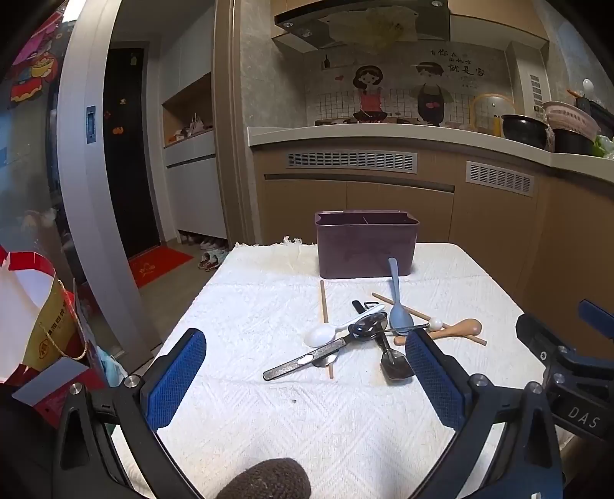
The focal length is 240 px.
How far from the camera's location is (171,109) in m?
1.67

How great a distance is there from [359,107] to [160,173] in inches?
73.31

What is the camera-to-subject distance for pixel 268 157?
42.79 inches

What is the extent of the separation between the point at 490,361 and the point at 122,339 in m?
1.11

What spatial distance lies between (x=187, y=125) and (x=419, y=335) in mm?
2527

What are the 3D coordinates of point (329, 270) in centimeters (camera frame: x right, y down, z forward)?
(4.4, 1.7, 43.2)

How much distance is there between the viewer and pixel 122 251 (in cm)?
71.3

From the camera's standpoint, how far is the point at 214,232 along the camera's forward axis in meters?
1.82

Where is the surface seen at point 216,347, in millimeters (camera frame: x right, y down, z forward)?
(-122, 117, 290)

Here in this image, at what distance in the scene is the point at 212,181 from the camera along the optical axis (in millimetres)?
1585

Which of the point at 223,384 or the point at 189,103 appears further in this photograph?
the point at 189,103

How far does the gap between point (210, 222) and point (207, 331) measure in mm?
1660

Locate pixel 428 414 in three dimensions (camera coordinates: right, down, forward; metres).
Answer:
(0.125, 0.157, 0.181)

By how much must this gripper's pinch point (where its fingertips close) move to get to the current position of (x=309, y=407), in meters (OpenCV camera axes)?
(0.004, 0.115, 0.079)

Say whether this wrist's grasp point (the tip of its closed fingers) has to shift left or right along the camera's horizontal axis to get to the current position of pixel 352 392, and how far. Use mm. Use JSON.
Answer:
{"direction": "right", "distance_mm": 50}

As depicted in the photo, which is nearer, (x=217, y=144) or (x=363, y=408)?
(x=363, y=408)

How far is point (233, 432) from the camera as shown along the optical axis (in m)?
0.18

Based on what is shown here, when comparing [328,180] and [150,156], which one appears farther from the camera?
[150,156]

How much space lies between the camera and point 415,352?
9.3 cm

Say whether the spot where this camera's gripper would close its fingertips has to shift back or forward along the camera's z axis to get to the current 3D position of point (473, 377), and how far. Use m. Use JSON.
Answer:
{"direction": "back", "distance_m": 0.070}

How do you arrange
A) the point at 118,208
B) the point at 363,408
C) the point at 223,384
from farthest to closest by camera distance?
the point at 118,208 → the point at 223,384 → the point at 363,408

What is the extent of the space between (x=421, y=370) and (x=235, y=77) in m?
1.28

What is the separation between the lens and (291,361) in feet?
0.87

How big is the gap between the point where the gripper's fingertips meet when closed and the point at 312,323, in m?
0.21

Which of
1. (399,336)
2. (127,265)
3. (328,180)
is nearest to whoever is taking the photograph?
(399,336)

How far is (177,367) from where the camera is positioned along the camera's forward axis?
7.8 centimetres

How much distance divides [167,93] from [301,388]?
95.10 inches
